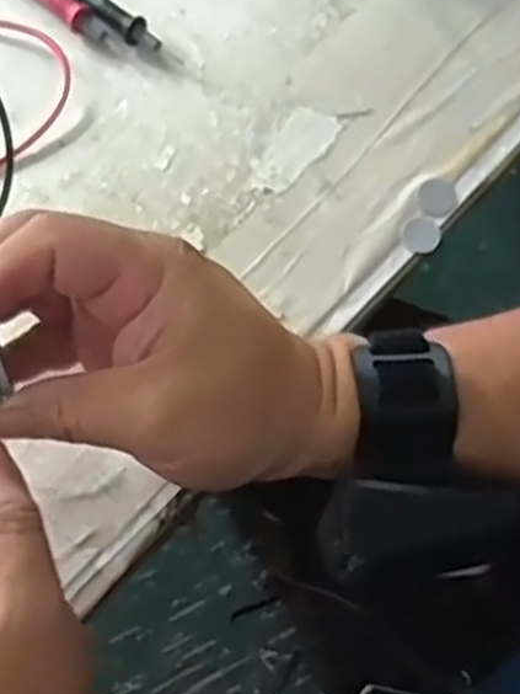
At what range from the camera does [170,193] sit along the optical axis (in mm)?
416

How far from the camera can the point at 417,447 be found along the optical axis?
1.084 ft

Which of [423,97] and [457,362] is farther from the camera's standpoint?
[423,97]

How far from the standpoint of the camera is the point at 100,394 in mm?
294

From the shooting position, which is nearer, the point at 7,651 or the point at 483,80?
the point at 7,651

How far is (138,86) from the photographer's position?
43.9 centimetres

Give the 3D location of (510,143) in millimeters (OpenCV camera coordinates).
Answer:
(119, -96, 434)

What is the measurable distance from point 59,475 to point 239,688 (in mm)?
743

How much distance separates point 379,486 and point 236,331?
0.245ft

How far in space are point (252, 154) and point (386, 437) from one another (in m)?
0.166

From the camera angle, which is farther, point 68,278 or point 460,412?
point 460,412

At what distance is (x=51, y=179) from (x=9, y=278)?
5.68 inches

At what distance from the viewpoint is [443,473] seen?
0.334 m

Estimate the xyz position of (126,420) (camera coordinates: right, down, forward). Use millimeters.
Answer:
(-45, 24, 293)

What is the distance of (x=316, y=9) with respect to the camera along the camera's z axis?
0.462m

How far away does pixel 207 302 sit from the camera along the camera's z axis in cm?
29.9

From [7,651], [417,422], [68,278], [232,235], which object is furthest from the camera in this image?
[232,235]

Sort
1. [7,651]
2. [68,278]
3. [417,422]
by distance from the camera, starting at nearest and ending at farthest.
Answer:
[7,651], [68,278], [417,422]

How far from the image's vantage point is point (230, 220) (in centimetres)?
41.2

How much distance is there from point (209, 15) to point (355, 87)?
85 millimetres

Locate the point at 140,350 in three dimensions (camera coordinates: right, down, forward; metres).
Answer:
(-0.040, 0.001, 0.296)

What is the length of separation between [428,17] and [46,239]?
10.41 inches

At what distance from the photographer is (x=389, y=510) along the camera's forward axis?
1.021 ft
